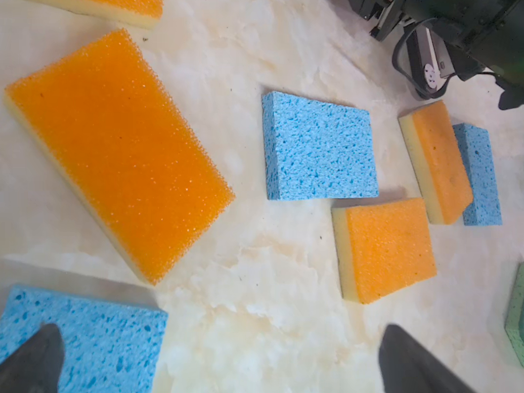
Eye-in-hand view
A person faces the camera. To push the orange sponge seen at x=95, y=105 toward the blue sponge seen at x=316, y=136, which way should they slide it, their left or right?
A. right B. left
B.

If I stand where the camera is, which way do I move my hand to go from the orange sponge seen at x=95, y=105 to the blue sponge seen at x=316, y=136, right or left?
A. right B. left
A.

